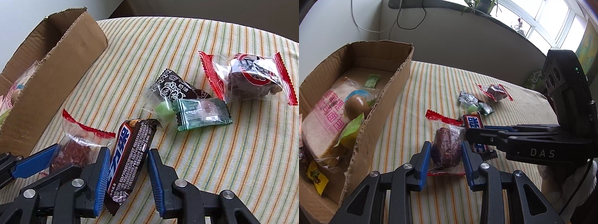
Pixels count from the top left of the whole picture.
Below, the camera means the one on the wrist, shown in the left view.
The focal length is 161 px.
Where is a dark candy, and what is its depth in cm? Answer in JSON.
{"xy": [175, 86], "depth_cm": 13.1}
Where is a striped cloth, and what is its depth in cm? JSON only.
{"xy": [229, 182], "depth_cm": 9.1}
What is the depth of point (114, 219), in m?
0.112
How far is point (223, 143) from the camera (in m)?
0.105
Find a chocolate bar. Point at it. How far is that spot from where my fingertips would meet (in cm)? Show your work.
Where the fingertips would meet: pixel (128, 156), depth ~ 12.9 cm
Chocolate bar: pixel (131, 156), depth ~ 10.9 cm
Forward = object depth - fingertip depth = 10.9 - 12.9 = -2.0 cm
Right of the fingertips ~ 0.2 cm
Down from the fingertips ~ -0.6 cm
Distance = sqrt(forward**2 + right**2 + down**2) = sqrt((-2.0)**2 + 0.2**2 + (-0.6)**2) = 2.1 cm
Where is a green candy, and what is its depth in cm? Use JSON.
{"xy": [201, 111], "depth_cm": 11.4}
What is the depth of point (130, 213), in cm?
11.1
